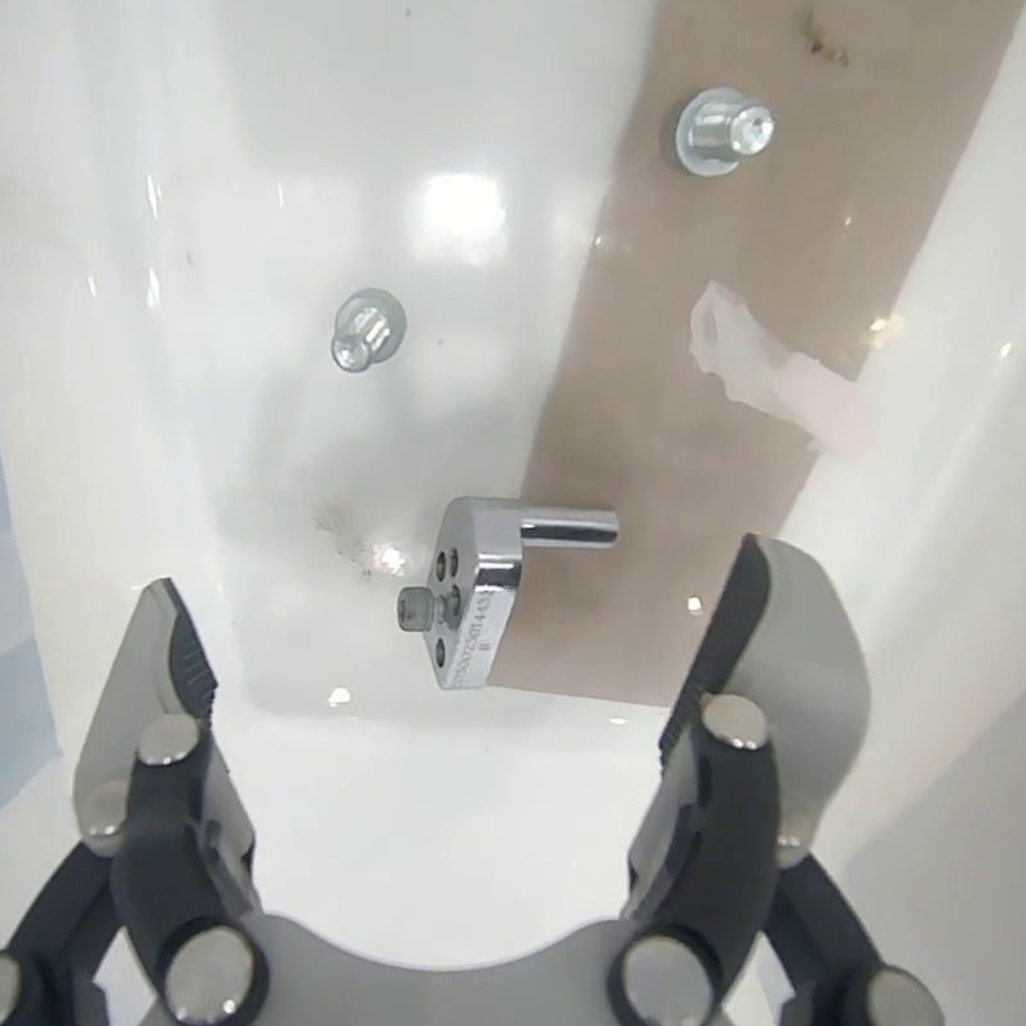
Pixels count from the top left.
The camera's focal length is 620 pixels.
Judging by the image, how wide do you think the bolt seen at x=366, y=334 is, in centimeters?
I'd estimate 1.3 cm.
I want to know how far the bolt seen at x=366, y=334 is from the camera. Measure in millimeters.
Roughly 117 mm from the viewpoint.
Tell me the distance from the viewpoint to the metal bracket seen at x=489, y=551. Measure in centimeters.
Around 12.6 cm.
